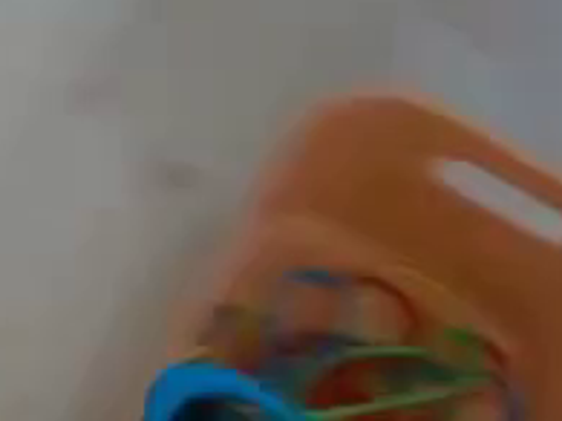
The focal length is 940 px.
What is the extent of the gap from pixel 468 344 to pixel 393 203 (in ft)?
0.198

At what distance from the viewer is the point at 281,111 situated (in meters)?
0.351

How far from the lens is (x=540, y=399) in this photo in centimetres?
33.9

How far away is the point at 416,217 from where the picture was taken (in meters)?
0.323

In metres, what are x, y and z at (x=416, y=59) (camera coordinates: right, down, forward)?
(0.047, -0.055, 0.378)

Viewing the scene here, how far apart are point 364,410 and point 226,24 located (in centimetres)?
14.5

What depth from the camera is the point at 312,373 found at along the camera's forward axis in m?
0.311

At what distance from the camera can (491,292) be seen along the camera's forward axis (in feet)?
1.118

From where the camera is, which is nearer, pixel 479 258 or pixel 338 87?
pixel 479 258

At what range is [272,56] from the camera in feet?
1.167

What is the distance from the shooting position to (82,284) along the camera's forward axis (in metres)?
0.308

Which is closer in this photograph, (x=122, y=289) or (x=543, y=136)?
(x=122, y=289)

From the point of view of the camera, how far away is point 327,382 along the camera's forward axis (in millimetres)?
312

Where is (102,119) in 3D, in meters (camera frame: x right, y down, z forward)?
(-0.062, -0.032, 0.325)

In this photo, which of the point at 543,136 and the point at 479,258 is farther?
the point at 543,136

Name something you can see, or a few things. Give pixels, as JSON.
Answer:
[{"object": "blue rubber band", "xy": [203, 405]}]

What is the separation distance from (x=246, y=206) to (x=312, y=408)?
0.243ft

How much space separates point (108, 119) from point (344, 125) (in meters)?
0.090
